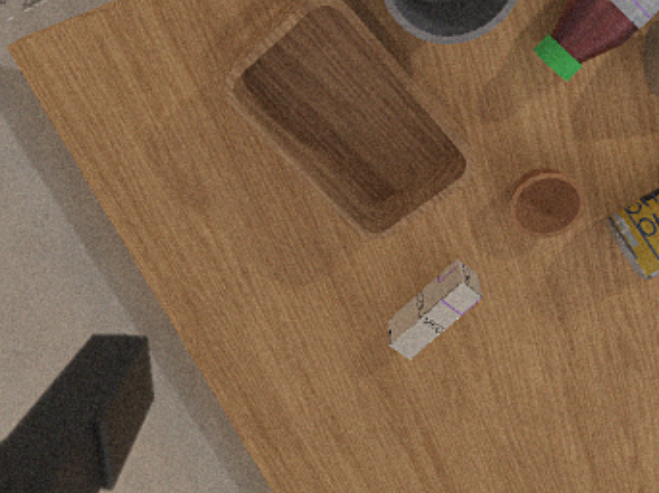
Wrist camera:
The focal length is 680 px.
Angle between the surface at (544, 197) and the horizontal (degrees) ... 0
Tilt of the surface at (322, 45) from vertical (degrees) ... 90
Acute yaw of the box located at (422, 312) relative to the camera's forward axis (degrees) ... 34
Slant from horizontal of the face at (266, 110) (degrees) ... 88
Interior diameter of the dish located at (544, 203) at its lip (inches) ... 2
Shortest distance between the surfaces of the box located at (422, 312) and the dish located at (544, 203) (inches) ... 2
